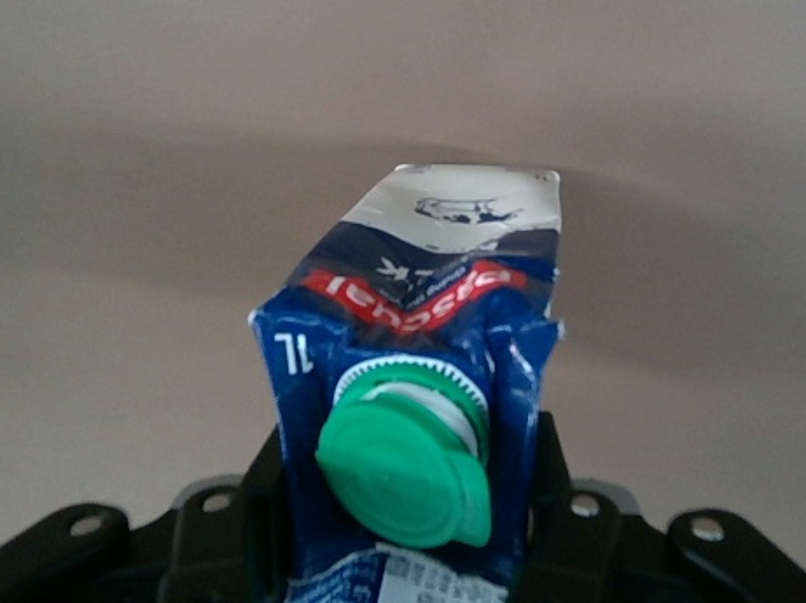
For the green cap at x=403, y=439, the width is 3.2 cm.
